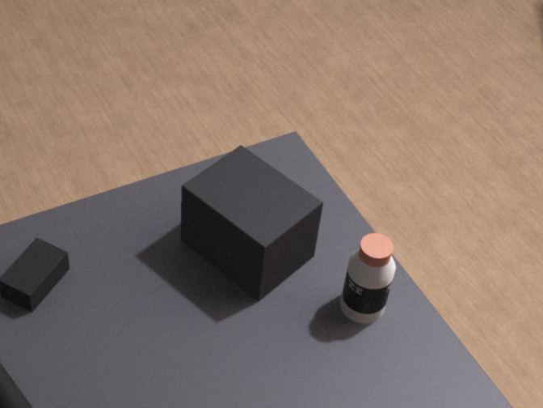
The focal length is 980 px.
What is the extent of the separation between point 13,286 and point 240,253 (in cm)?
21.6

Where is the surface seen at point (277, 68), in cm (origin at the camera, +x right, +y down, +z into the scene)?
(1.5, -32.8, 237.1)

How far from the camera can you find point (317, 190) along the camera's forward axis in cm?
106.9

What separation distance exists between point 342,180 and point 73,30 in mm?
799

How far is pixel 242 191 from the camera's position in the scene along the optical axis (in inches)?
37.21

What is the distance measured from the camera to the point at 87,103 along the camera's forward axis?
223.2 centimetres

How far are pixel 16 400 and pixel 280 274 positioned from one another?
11.03 inches

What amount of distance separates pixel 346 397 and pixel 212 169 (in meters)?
0.25

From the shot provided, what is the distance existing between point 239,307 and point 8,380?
231mm

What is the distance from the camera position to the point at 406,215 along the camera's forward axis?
6.794 ft

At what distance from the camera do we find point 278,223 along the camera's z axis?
0.92 metres

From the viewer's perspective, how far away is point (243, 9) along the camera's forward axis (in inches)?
99.37

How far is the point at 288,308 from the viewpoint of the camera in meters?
0.96

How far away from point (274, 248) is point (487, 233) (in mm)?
1224

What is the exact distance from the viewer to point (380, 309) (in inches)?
37.19

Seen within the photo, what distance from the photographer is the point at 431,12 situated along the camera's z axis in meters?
2.58

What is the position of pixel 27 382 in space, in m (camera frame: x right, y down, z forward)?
(-0.220, 0.161, 0.875)

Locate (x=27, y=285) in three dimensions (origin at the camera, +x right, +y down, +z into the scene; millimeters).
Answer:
(-230, 77, 916)
